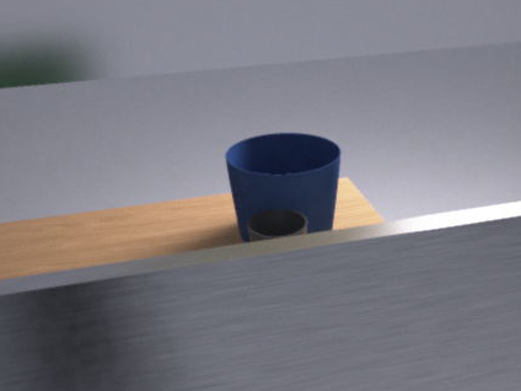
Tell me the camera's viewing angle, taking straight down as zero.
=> 65°
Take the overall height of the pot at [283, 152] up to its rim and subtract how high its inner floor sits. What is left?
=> 141 millimetres
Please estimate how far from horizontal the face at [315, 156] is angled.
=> 85°
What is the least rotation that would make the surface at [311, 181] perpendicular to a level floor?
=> 4°
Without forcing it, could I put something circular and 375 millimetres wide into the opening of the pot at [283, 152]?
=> no
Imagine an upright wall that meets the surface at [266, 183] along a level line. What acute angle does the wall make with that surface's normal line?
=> 86°
